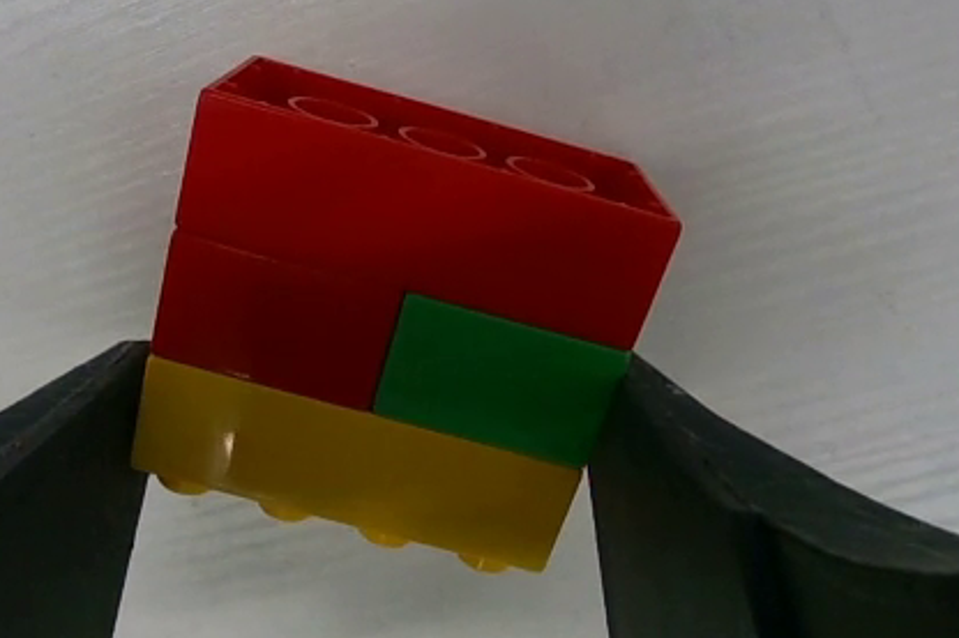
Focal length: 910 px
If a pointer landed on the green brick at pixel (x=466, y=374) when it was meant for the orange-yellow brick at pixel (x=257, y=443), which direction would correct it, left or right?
Left
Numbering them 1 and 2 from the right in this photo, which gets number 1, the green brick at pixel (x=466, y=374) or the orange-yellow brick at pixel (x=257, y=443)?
The green brick
